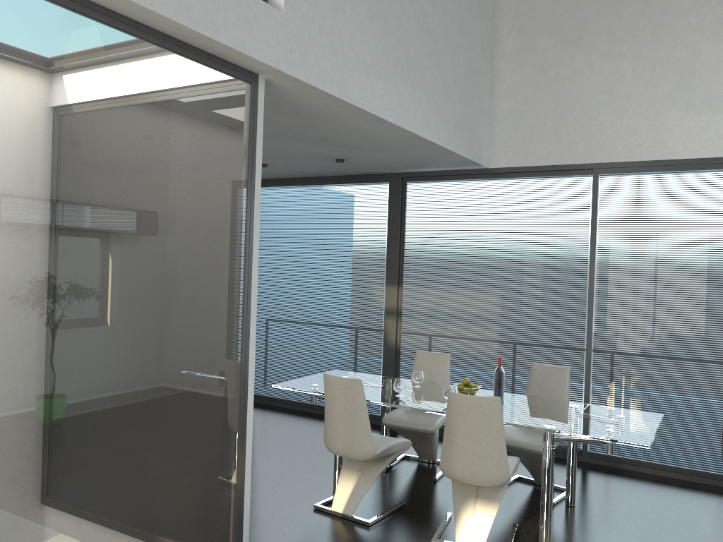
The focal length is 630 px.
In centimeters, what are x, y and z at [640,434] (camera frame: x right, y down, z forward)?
(170, 100, 381)

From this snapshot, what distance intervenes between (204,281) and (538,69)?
4232 mm

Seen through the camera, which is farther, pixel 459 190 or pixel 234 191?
pixel 459 190

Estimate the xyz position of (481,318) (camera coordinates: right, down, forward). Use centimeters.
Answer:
(118, 47, 616)

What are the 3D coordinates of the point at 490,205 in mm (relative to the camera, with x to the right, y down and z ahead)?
(1262, -640, 6132)

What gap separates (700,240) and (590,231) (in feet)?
2.87

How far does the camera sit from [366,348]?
6.82 meters

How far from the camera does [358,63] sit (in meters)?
3.92

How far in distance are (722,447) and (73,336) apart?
5023 millimetres

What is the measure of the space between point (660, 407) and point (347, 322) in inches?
126

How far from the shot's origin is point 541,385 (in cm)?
501

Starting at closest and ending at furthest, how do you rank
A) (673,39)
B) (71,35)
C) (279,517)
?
1. (71,35)
2. (279,517)
3. (673,39)

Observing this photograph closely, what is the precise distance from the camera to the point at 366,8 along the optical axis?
13.1 ft

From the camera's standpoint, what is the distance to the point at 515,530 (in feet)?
13.3

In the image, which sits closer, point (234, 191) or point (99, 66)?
point (99, 66)

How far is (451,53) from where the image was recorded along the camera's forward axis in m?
5.21

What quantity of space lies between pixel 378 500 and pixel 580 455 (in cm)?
218

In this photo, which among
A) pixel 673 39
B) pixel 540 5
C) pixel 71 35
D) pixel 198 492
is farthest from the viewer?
pixel 540 5

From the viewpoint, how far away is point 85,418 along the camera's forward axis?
250cm

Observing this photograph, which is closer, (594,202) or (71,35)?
(71,35)

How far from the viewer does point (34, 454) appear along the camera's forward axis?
232 centimetres

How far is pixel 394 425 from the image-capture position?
5.07 m

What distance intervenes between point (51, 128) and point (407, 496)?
11.6 feet
